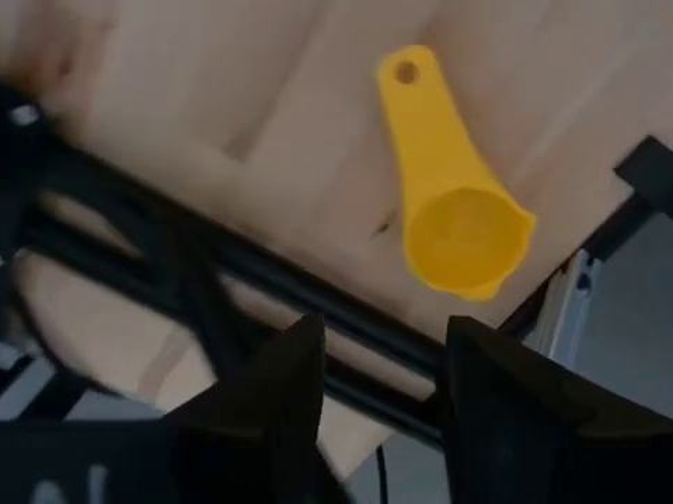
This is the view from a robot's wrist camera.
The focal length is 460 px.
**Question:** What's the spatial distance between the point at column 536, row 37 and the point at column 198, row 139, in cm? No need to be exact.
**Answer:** about 19 centimeters

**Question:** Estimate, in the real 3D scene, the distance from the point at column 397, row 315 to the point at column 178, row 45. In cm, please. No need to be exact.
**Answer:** about 21 centimeters

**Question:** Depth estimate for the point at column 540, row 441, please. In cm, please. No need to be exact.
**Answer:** about 6 centimeters

